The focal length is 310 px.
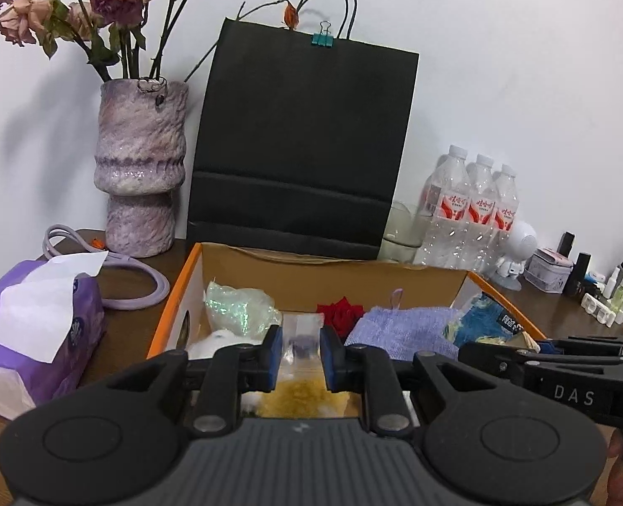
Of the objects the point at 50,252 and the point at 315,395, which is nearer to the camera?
the point at 315,395

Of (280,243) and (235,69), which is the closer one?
(235,69)

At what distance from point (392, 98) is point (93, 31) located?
0.395 meters

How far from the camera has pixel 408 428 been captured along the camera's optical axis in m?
0.057

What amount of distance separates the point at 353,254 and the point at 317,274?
102 mm

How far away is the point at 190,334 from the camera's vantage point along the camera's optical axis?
24.2 centimetres

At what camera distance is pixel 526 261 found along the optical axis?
24.12 inches

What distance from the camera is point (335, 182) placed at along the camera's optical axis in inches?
14.96

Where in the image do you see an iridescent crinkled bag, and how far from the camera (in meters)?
(237,309), 0.244 meters

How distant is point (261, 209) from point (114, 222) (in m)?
0.210

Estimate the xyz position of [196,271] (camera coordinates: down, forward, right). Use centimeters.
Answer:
(1.7, 27.5, -10.6)

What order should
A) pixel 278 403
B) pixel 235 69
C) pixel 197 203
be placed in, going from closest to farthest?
1. pixel 278 403
2. pixel 235 69
3. pixel 197 203

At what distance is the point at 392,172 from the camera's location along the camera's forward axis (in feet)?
1.226

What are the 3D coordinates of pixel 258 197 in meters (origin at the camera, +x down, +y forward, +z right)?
(-0.069, 0.379, -0.065)

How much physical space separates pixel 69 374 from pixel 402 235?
19.15 inches

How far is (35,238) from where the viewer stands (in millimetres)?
452

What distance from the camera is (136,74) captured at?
0.289 meters

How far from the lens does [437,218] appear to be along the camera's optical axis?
48.2cm

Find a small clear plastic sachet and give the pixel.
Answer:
(301, 340)
